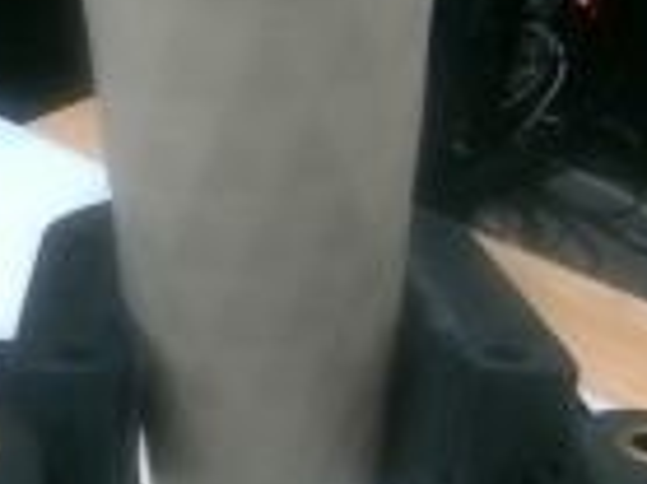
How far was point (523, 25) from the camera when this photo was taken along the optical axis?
1809mm

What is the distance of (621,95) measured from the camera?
1957 millimetres

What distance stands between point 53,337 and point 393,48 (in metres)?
0.034

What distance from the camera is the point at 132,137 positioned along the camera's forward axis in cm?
7.3

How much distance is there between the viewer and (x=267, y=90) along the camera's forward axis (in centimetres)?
6.8

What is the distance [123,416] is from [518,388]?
0.098ft

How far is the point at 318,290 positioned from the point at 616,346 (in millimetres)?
345

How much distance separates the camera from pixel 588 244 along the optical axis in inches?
72.43

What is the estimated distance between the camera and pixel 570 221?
6.198 feet

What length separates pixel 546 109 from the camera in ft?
6.106

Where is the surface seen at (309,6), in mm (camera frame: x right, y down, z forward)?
(-1, -15, 65)

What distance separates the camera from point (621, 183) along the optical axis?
1985mm

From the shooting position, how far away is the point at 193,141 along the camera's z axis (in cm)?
7.0

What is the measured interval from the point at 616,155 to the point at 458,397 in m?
1.999

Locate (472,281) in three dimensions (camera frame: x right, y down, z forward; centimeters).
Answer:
(1.2, 0.3, 9.0)

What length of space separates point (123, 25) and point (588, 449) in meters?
0.044

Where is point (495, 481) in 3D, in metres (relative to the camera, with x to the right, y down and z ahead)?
(0.013, 0.018, 0.080)

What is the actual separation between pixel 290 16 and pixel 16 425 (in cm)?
3.5
